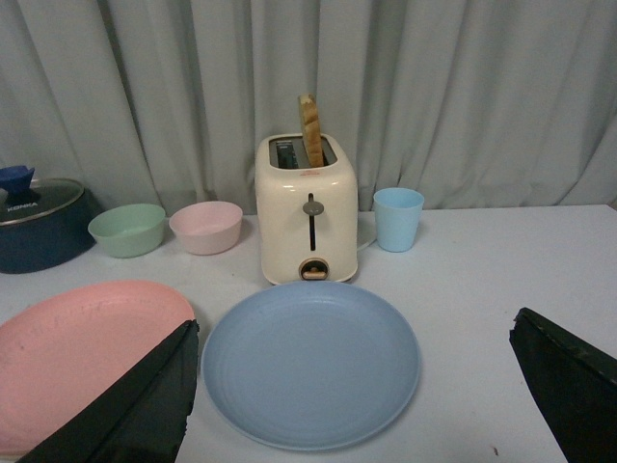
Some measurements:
Pixel [585, 88] is more remote from the camera than pixel [233, 447] by 0.263 m.
The depth of pixel [425, 146] is 0.637 m.
The distance between the camera and pixel [97, 179] comes out to 0.661 m.
The vector from pixel [442, 155] to pixel [425, 146] has a length of 0.044 m.
